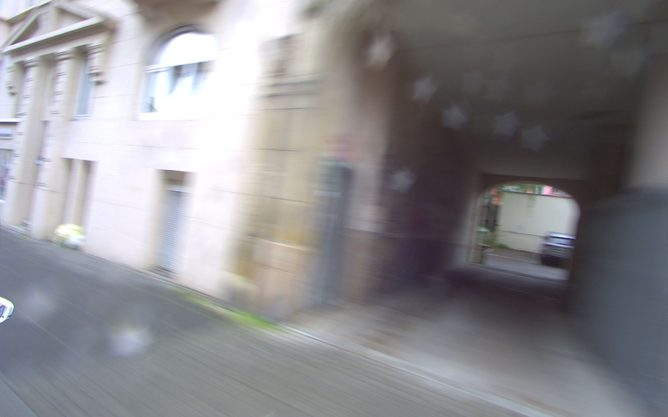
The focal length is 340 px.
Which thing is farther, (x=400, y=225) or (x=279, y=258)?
(x=400, y=225)

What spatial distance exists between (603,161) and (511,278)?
5524 millimetres

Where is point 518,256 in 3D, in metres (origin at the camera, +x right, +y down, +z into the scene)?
(11.52, 2.38, 21.63)

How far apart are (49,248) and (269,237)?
602cm

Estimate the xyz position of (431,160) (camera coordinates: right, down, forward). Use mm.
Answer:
(2405, -1380, 8583)

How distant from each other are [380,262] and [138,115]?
559 cm

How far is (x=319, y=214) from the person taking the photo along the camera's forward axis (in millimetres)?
4566

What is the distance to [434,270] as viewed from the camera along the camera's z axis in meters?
10.2

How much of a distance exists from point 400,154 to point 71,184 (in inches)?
317

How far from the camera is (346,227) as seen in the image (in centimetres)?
535

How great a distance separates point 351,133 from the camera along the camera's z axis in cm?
533

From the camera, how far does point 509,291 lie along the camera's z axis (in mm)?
9141

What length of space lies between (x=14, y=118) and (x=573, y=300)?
16.6 metres

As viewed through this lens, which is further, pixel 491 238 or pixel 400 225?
pixel 491 238

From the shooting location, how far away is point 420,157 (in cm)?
784

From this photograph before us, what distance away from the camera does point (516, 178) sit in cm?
1451

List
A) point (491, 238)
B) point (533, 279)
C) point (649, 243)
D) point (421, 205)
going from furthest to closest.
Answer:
1. point (491, 238)
2. point (533, 279)
3. point (421, 205)
4. point (649, 243)

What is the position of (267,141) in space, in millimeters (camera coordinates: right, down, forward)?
(-923, -1005, 4677)

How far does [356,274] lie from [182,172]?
339cm

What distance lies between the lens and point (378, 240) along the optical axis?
6280mm

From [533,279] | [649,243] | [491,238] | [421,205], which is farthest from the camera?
[491,238]

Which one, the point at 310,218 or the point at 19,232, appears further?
the point at 19,232

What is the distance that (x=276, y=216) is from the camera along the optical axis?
449 cm
